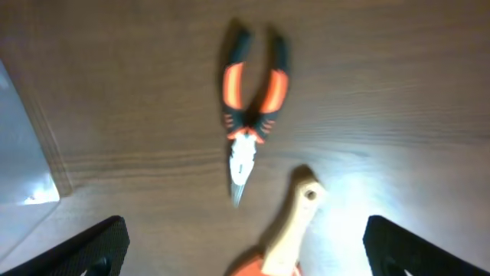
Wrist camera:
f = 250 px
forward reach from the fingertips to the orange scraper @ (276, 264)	12.1 cm
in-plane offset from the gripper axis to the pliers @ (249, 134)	Right: 0.5 cm and down: 2.1 cm
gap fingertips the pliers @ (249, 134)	13.8 cm
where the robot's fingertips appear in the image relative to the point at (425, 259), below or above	Above
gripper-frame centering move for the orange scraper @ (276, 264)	Right: 3.7 cm and down: 17.3 cm
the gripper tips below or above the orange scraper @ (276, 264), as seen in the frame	Above
